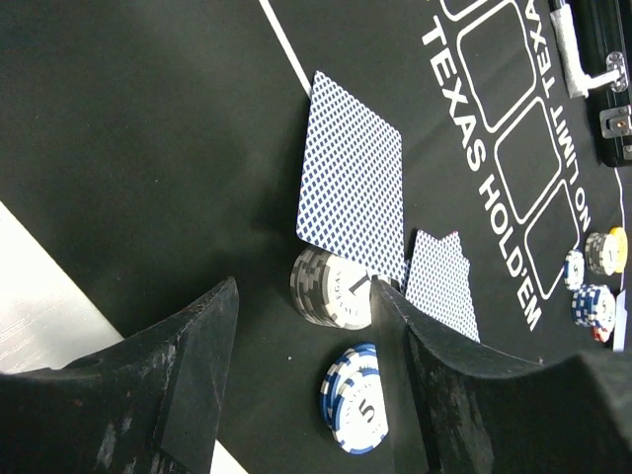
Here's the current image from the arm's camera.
sensor-to-point at column 321, row 294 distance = 0.157 m
measured depth of the point at column 366, row 284 = 0.170 m
estimated 3D distance, the point at column 114, row 176 to the point at column 262, row 451 = 0.127 m
true distance the point at column 366, row 284 to the point at column 295, row 307 = 0.033 m
